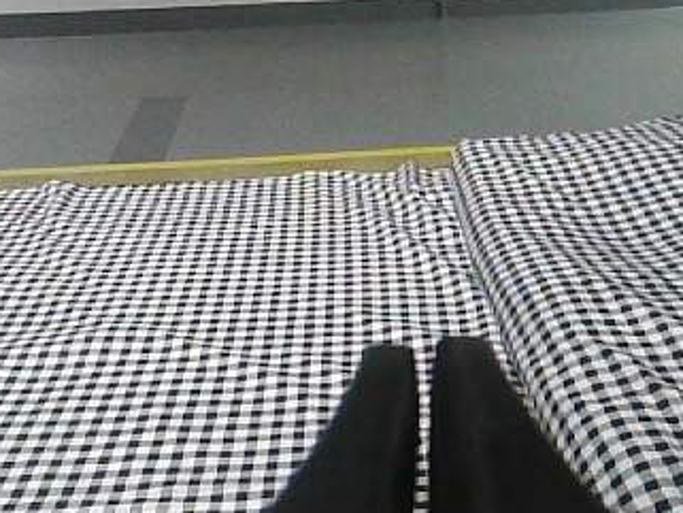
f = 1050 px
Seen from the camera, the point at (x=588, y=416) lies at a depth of 0.84 m.
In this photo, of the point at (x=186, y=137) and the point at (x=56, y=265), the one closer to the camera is the point at (x=56, y=265).
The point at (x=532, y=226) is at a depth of 1.19 m.
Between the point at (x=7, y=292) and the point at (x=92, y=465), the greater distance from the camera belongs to the point at (x=7, y=292).
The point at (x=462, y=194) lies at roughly 1.36 m from the camera.
